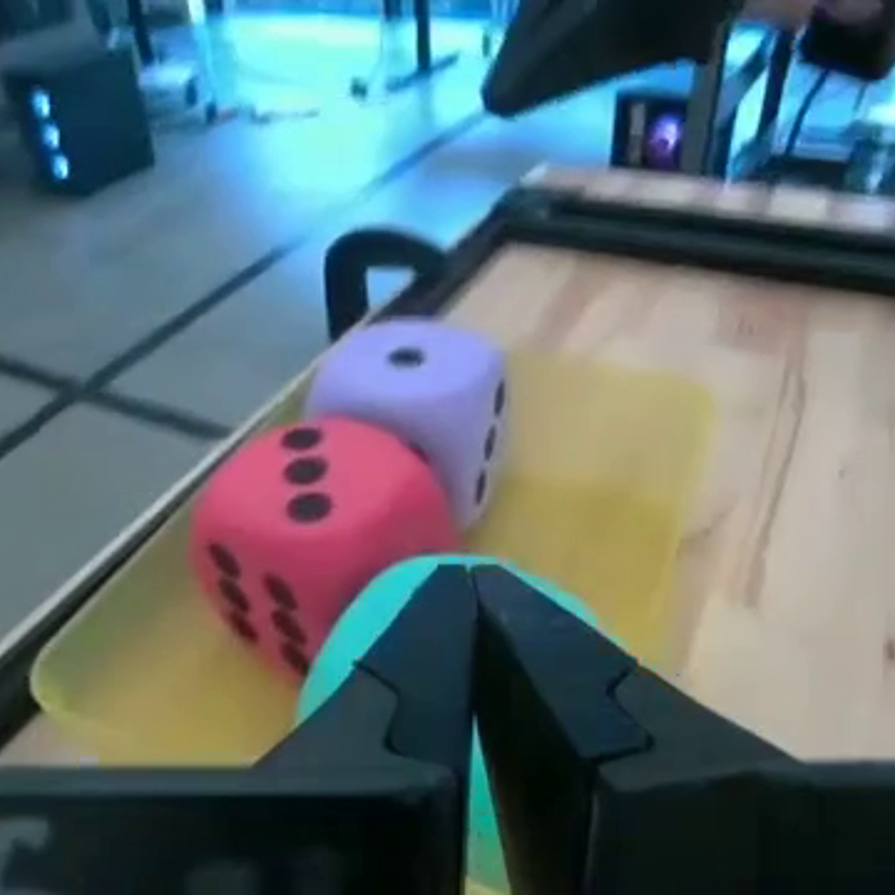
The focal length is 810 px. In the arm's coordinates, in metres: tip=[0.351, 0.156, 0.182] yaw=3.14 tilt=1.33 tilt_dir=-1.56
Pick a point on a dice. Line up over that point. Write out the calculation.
Dice: pixel (324, 505)
Going straight down, the gripper lands: below the image
Error right in the image: about -0.047 m
Error up in the image: about 0.151 m
Image right, in the arm's axes = (cos(yaw), sin(yaw)) = (cos(3.14), sin(3.14)) = (-1.000, 0.002)
Image up, in the arm's axes = (-sin(yaw), cos(yaw)) = (-0.002, -1.000)
Move = error right * image right + error up * image up = -0.047 * (-1.000, 0.002) + 0.151 * (-0.002, -1.000) = (0.047, -0.151) m
New position = tip + move = (0.351, 0.156) + (0.047, -0.151) = (0.398, 0.005) m
Length of the move = sqrt(0.047^2 + (-0.151)^2) = 0.158 m
Lined up already (within 0.02 m)? 0.158 >= 0.02, so no
